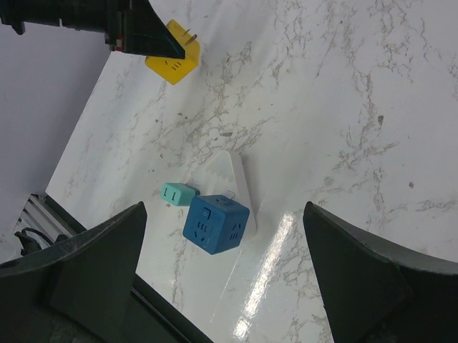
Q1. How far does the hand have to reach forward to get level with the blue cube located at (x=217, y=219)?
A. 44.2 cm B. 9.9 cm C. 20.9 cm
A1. B.

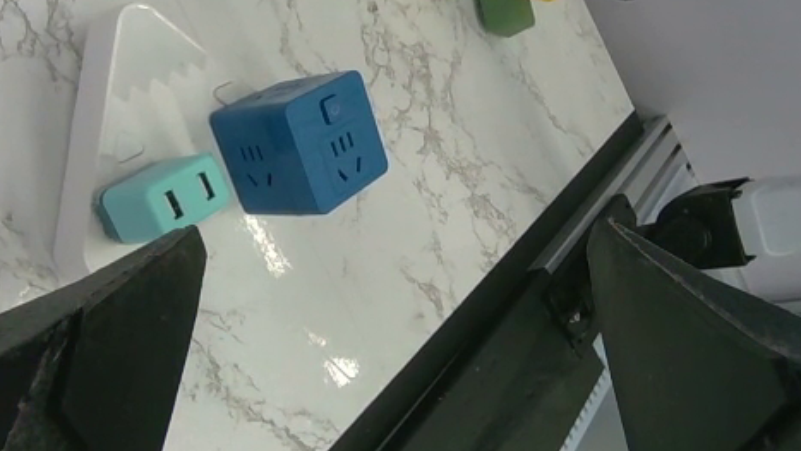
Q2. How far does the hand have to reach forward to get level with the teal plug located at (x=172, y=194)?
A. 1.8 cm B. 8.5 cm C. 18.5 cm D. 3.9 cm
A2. B.

